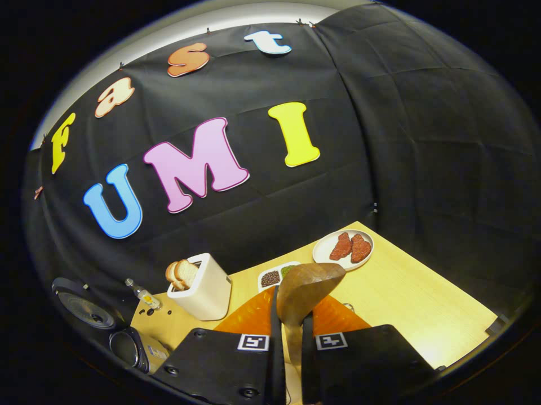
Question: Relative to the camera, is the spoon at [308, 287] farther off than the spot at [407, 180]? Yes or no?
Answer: No.

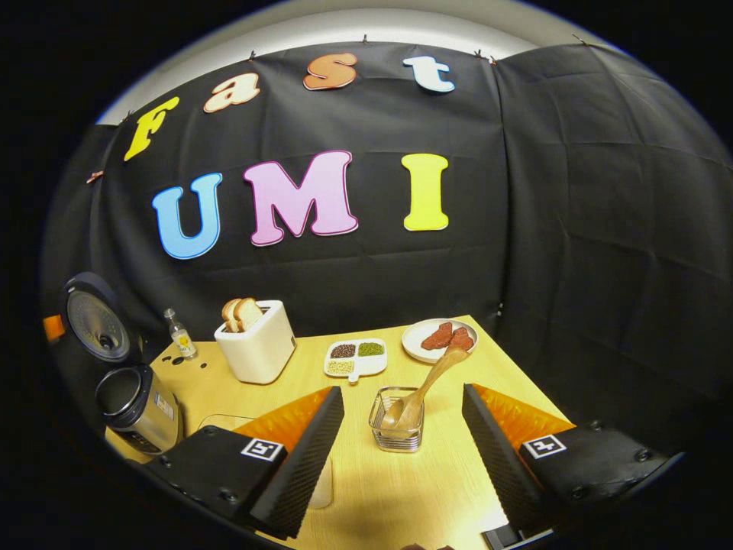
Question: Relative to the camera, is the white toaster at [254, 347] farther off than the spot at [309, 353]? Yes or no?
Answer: No.

